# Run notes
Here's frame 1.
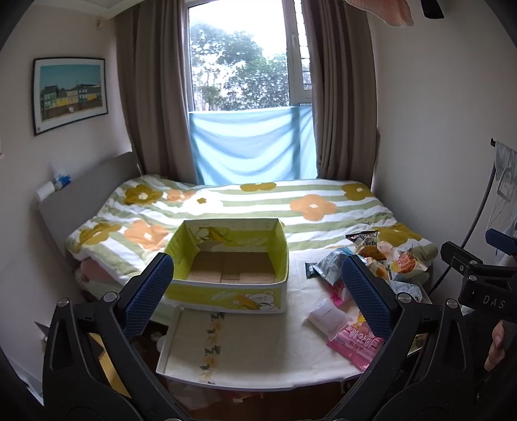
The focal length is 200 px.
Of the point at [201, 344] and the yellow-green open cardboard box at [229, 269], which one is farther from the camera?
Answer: the yellow-green open cardboard box at [229, 269]
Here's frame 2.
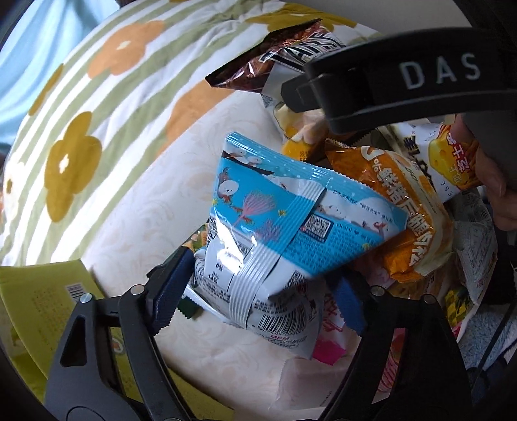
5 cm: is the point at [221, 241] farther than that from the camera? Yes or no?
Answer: yes
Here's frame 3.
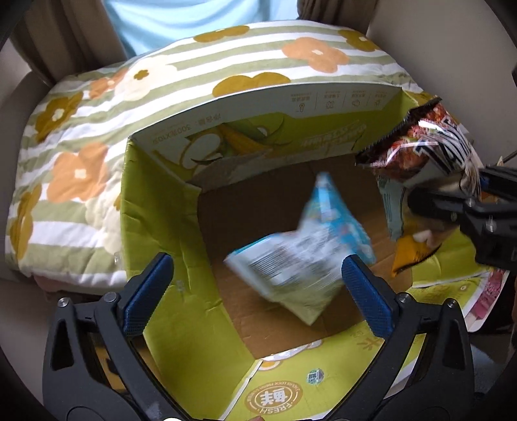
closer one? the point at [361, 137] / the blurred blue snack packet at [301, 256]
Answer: the blurred blue snack packet at [301, 256]
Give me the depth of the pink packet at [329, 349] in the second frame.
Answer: about 11.8 cm
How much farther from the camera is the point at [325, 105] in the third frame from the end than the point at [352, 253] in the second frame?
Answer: 126.2 cm
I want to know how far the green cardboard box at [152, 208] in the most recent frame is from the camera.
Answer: about 15.2 cm
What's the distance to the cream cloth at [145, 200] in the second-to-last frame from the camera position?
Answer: about 15.5 cm
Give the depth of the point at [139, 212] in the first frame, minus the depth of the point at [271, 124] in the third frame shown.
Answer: 92.4 cm
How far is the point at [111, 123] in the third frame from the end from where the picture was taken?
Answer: about 124.1 cm
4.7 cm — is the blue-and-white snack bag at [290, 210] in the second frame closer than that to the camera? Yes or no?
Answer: no
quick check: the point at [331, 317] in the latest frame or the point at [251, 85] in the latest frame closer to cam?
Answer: the point at [331, 317] in the latest frame
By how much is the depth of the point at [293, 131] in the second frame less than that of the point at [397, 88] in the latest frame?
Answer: 3.8 cm
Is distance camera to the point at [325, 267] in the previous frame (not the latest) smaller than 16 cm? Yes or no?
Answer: yes
